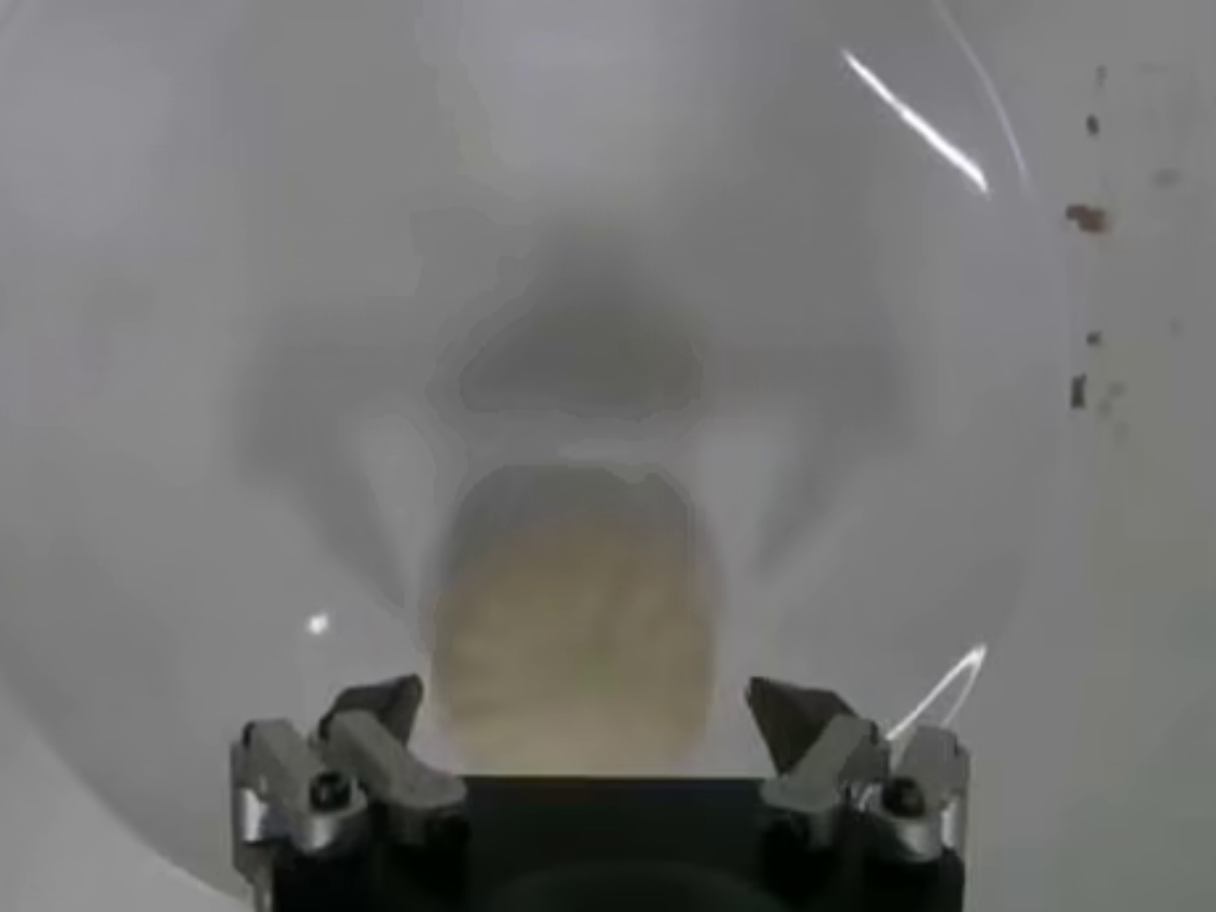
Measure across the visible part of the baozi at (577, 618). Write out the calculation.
Physical size: about 8.8 cm
Endpoints: (424, 618), (712, 618)
Size in the image = 712 - 424 = 288 px
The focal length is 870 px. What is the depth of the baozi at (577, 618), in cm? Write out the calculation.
Depth = focal length * physical size / size in the image = 870 * 8.8 / 288 = 26.6 cm
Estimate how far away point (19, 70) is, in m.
0.216
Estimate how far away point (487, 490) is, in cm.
25.4
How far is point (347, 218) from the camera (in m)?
0.243
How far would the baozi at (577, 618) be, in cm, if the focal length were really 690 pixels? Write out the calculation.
Depth = focal length * physical size / size in the image = 690 * 8.8 / 288 = 21.1 cm
